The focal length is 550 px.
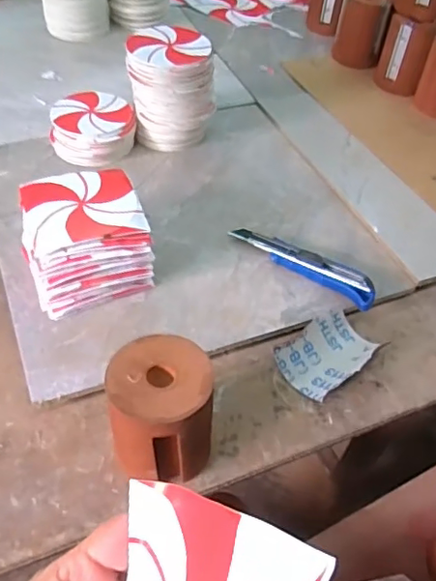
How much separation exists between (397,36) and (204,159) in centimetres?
36.4

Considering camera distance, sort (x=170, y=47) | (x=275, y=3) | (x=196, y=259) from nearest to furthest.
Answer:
(x=196, y=259) → (x=170, y=47) → (x=275, y=3)

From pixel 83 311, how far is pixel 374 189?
1.263ft

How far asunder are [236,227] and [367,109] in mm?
337

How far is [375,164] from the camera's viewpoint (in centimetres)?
71.5

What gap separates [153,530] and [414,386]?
0.362 m

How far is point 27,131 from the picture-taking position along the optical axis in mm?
745

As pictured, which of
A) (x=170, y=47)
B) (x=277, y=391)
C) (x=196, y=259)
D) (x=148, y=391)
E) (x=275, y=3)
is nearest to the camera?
(x=148, y=391)

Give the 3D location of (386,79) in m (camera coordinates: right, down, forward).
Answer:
(0.257, -0.322, 0.847)

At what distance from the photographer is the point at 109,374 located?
394 millimetres

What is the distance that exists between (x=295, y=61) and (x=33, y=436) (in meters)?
0.720

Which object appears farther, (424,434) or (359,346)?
(424,434)

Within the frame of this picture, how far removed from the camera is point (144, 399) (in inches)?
14.96

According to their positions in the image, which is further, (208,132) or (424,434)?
(424,434)

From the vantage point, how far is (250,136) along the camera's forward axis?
75.4cm

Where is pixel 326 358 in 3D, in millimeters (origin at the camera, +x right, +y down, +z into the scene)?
(105, 66, 532)

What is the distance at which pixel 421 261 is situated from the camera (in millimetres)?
614

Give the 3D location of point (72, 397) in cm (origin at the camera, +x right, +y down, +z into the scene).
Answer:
(-12.6, 9.3, 47.8)

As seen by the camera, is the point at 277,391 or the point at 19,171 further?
the point at 19,171

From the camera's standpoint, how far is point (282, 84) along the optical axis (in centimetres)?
85.3

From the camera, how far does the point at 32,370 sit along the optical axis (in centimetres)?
48.5

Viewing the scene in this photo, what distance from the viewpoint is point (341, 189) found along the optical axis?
2.249ft

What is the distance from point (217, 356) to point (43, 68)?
1.885 feet
